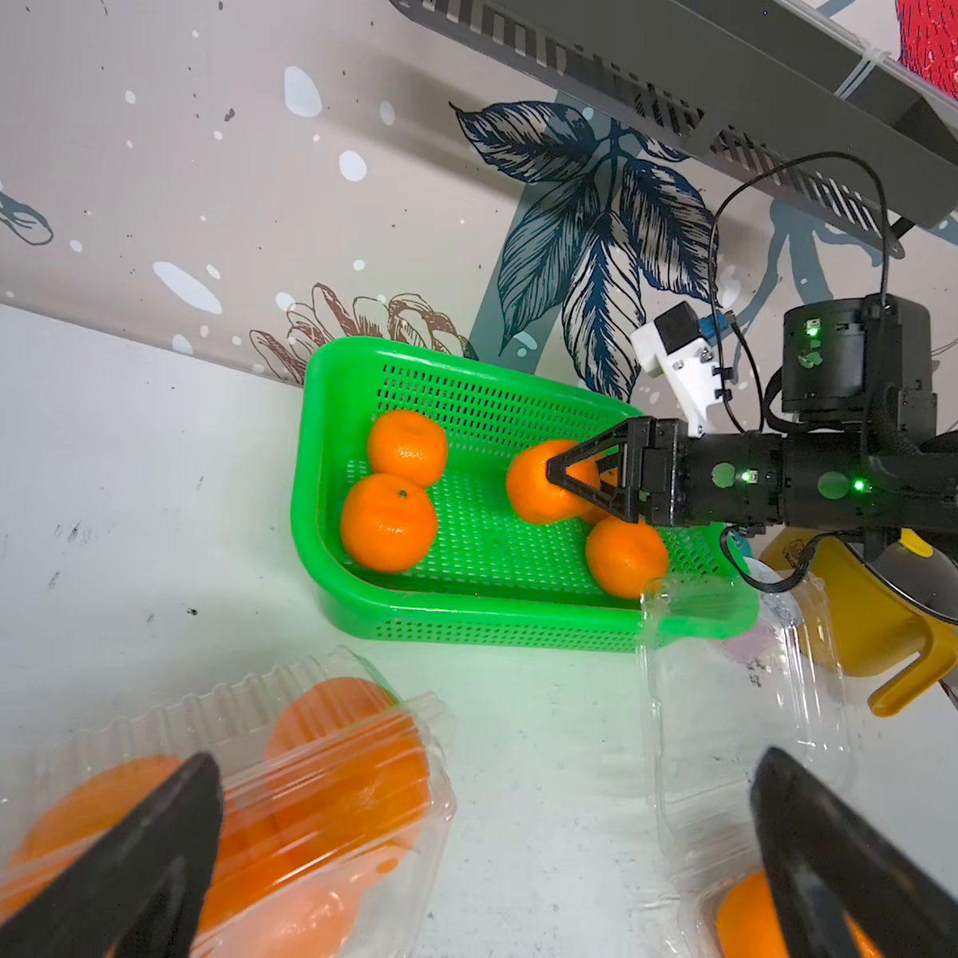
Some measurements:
Getting the fingertips onto the container at (344, 883) requires moving 5 centimetres to the left, 14 centimetres down and 5 centimetres forward.
Right now, the green basket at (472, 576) is 38 centimetres from the gripper tips.
